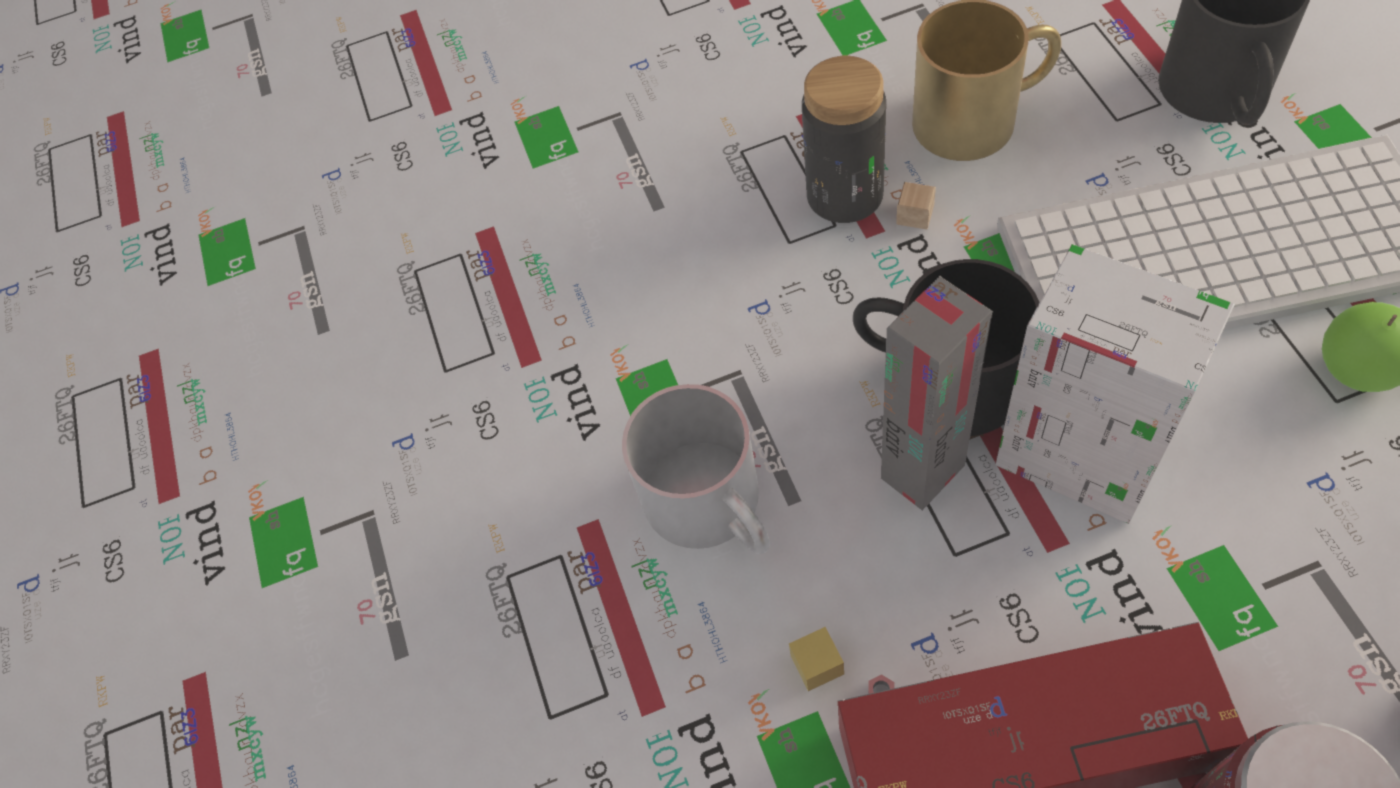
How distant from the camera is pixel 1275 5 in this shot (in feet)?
2.959

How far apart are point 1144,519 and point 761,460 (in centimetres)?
25.8

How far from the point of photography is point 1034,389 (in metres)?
0.699

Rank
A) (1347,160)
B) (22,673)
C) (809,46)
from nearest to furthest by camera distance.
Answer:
(22,673) → (1347,160) → (809,46)

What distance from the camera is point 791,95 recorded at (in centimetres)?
99.3

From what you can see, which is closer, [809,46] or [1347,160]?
[1347,160]

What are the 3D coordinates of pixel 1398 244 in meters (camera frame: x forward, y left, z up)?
(0.832, -0.497, 0.106)

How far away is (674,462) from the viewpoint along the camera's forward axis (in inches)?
32.54

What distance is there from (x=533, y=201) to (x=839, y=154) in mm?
269

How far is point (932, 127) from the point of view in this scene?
92.0 cm

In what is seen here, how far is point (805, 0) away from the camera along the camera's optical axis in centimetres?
104.8

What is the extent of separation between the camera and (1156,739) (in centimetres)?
64.0

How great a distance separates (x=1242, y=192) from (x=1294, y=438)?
0.201 meters

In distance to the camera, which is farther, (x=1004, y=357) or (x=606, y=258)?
(x=606, y=258)

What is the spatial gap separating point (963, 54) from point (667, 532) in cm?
46.3

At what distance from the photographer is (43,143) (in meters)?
1.071

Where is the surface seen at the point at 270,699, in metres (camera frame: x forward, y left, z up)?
(0.778, 0.286, -0.203)
